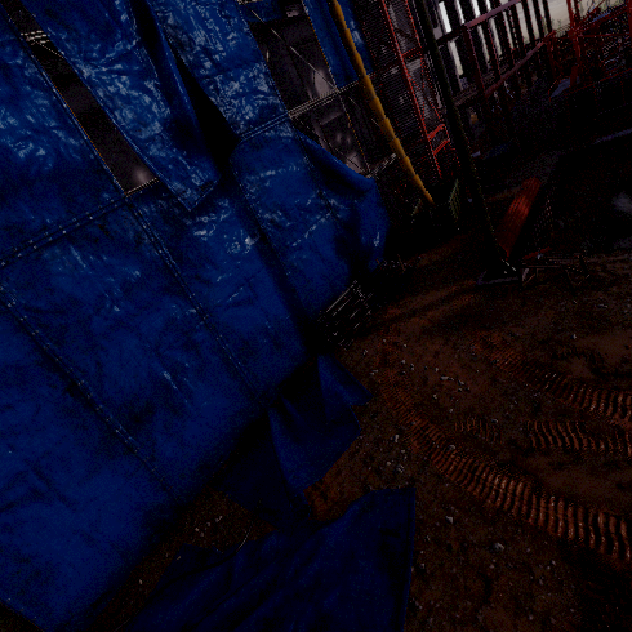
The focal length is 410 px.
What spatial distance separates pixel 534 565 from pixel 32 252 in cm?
1188

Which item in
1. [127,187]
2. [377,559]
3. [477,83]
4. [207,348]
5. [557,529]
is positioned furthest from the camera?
[477,83]

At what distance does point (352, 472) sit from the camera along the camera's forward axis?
395 inches

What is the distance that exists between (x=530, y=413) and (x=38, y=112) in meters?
13.4

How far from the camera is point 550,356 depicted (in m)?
10.6

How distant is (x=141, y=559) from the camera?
34.2 feet

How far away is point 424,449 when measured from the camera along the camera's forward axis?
971cm

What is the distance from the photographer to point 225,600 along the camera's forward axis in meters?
8.26

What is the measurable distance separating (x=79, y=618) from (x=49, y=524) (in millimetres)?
2482

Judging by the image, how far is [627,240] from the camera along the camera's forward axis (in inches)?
763

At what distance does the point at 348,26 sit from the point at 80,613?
24257 millimetres

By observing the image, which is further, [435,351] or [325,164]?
[325,164]

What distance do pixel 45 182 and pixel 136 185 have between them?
27.2 feet

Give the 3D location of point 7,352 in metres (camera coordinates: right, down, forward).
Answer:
(-6.85, 0.82, 8.75)

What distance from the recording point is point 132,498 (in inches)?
410

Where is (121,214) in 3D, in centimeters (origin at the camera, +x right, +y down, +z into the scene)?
(-525, -271, 1101)

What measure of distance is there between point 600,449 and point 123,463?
1074 centimetres

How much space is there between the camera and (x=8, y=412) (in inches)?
340

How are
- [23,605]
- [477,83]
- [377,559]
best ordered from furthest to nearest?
[477,83]
[23,605]
[377,559]

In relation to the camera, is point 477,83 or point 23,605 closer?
point 23,605

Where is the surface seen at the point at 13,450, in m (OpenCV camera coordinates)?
(-6.69, 2.99, 8.63)

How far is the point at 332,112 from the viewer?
21.7m

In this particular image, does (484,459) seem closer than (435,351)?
Yes
